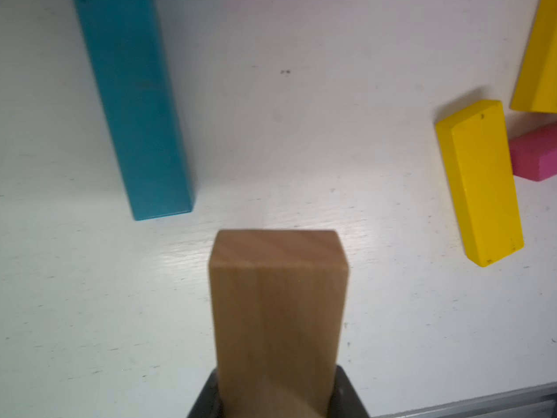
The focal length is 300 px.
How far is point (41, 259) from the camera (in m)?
0.160
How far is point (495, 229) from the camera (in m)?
0.178
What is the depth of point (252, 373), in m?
0.071
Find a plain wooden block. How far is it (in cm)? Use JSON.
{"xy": [279, 274], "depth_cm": 6.1}
